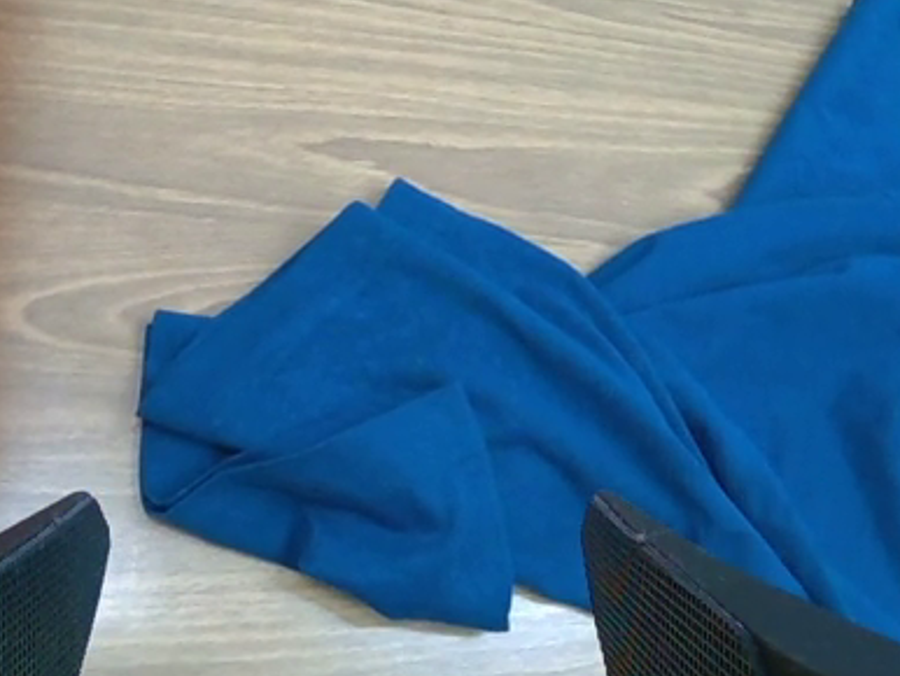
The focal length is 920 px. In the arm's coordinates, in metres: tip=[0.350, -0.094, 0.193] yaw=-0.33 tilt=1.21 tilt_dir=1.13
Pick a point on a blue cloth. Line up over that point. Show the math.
Blue cloth: at (849, 376)
Where the gripper would land: (214, 611)
Error right in the image: about 0.270 m
Error up in the image: about 0.106 m
Image right, in the arm's axes = (cos(yaw), sin(yaw)) = (cos(-0.33), sin(-0.33)) = (0.946, -0.324)
Image up, in the arm's axes = (-sin(yaw), cos(yaw)) = (0.324, 0.946)
Move = error right * image right + error up * image up = 0.270 * (0.946, -0.324) + 0.106 * (0.324, 0.946) = (0.290, 0.013) m
Goal = tip + move = (0.350, -0.094) + (0.290, 0.013) = (0.640, -0.081) m
Distance to move = sqrt(0.290^2 + 0.013^2) = 0.290 m
Lined up already (within 0.02 m)? 0.290 >= 0.02, so no
